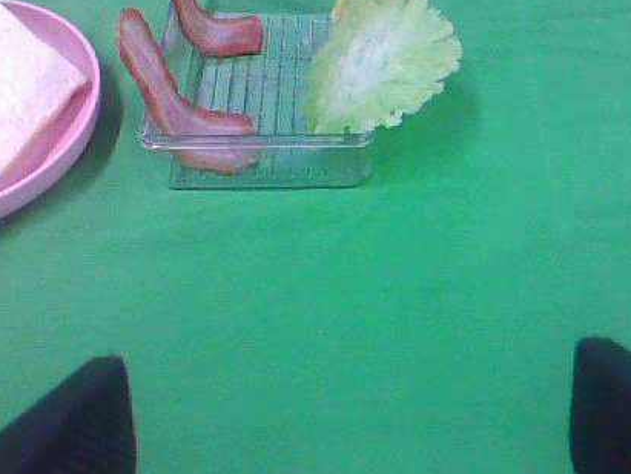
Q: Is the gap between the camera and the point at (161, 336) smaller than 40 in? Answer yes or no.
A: Yes.
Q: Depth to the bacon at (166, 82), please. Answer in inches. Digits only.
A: 17.8
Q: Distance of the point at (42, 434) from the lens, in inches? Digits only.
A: 3.7
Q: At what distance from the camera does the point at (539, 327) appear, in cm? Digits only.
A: 39.4
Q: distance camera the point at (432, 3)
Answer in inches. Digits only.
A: 22.2
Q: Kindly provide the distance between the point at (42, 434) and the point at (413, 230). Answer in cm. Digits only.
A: 35.5
